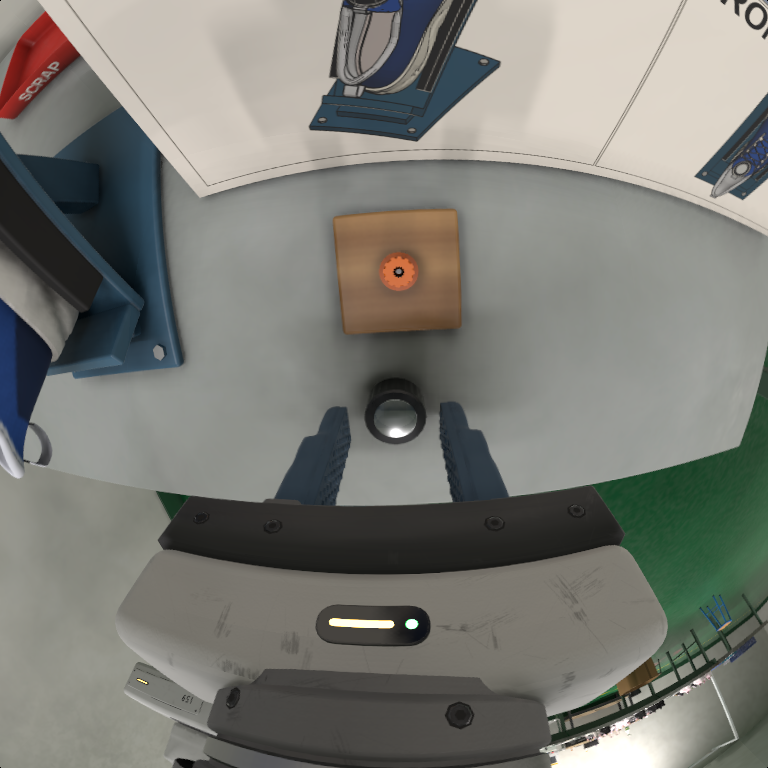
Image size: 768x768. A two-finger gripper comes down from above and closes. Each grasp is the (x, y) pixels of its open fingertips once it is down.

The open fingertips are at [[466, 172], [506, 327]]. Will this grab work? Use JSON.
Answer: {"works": false, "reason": "misses"}

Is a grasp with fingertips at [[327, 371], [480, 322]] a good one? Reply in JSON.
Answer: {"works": false, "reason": "slips"}

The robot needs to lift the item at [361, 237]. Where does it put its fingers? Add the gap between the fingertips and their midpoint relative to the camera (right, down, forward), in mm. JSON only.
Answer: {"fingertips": [[318, 277], [478, 268]], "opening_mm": 81, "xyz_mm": [7, -56, 155]}

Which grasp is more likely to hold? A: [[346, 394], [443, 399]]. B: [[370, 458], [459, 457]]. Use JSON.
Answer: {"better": "A", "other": "misses"}

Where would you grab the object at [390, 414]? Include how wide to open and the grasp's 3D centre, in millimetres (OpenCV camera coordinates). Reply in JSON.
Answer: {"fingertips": [[346, 404], [442, 407]], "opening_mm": 53, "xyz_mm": [6, 12, 179]}

